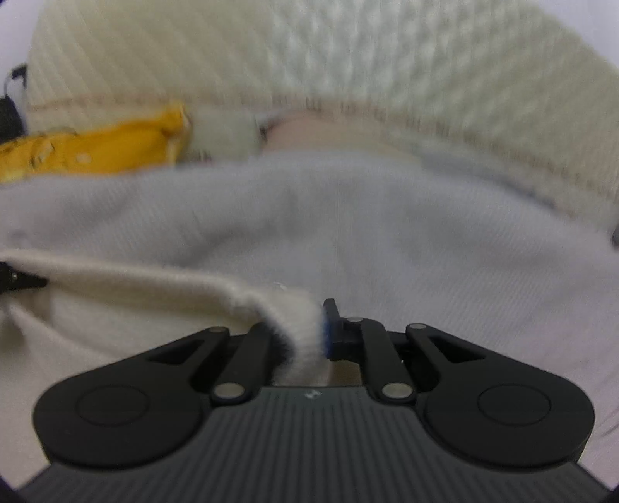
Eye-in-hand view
[request] Which sits closer to the camera, the surface at (385, 11) or the pale grey ribbed bedsheet at (426, 240), in this frame?
[reply] The pale grey ribbed bedsheet at (426, 240).
[request] How far would I have to move to get from the pale grey ribbed bedsheet at (426, 240) to the surface at (385, 11) in a straight line?
[reply] Around 0.433 m.
[request] Determine whether the surface at (398, 253) is positioned farther from the camera than the surface at (481, 109). Reply YES or NO.
[reply] NO.
[request] Let me know the depth of the surface at (305, 192).
[reply] Around 0.180 m.
[request] How much is the distance from the surface at (254, 380) to the surface at (305, 192)?
[reply] Around 0.135 m.
[request] Distance between the surface at (481, 109) and the surface at (398, 253) please
[reply] Around 0.435 m.
[request] How far is the surface at (500, 366) from me, looking through this camera?
[reply] Around 0.058 m.
